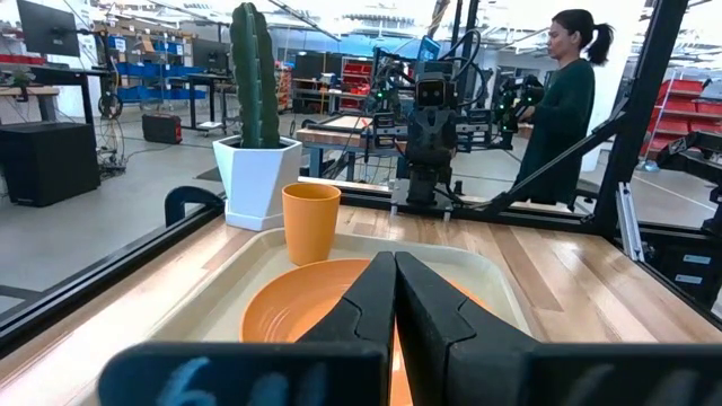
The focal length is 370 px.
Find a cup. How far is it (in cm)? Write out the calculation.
Position in the image: (309, 249)
Edges: (284, 224), (335, 224)
Apparent size = 335 - 284 = 51 px
Real size ≈ 6.7 cm
Distance = focal length * real size / apparent size = 370 * 6.7 / 51 = 48.6 cm
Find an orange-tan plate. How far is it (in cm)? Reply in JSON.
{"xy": [297, 299], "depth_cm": 41.0}
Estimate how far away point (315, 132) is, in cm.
183.0
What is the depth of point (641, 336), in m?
0.418
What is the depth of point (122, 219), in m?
2.719
